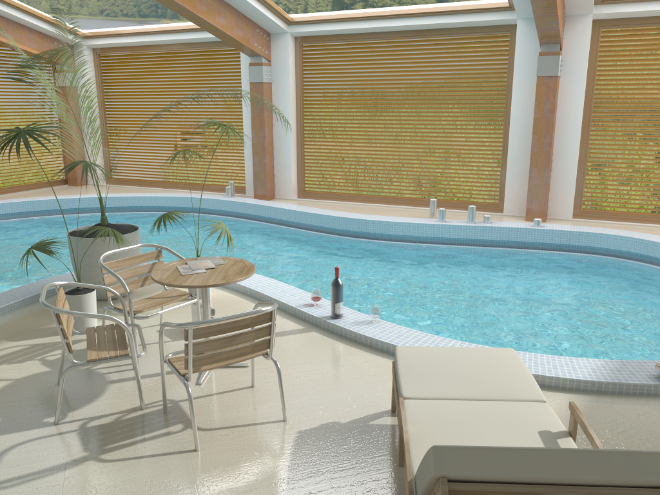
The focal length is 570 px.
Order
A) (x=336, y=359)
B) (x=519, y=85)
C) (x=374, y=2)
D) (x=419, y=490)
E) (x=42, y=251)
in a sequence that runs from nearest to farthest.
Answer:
(x=419, y=490) < (x=336, y=359) < (x=42, y=251) < (x=519, y=85) < (x=374, y=2)

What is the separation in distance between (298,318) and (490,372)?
2.28 metres

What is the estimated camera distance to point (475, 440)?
2.41 meters

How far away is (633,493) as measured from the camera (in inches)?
62.7

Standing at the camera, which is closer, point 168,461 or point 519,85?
point 168,461

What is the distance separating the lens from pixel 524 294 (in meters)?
6.39

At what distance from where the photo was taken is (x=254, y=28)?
998cm

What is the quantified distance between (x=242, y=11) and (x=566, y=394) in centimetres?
816

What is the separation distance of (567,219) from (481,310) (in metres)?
3.99

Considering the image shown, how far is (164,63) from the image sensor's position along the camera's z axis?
12139mm

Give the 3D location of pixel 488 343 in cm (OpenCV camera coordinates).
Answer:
(141, 86, 508)

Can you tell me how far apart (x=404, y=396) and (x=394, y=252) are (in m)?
5.42

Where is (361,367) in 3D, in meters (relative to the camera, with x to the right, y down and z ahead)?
(0.23, 0.85, 4.06)

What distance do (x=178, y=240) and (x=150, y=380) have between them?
5.33 metres

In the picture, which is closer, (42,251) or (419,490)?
(419,490)

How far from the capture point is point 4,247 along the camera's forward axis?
858 cm

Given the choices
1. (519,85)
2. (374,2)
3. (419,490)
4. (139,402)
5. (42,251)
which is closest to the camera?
(419,490)

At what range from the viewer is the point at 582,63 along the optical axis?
8481 mm

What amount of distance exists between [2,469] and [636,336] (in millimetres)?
5046

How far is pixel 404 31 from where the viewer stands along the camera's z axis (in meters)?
9.67

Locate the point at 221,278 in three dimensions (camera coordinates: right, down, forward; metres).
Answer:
(-0.71, 0.20, 3.74)

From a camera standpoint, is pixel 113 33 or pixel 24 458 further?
pixel 113 33

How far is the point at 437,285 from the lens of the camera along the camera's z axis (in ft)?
22.0
